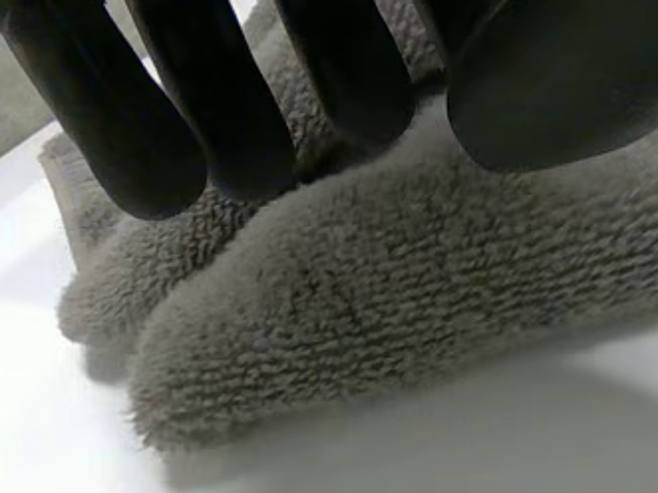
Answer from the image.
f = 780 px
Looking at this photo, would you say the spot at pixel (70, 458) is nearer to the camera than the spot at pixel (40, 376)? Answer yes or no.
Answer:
Yes
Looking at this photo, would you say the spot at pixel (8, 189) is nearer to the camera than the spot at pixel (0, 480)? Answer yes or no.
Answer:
No
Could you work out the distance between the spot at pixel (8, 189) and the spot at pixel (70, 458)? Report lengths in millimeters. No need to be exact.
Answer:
339
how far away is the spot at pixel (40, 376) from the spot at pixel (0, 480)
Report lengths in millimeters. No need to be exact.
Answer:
51
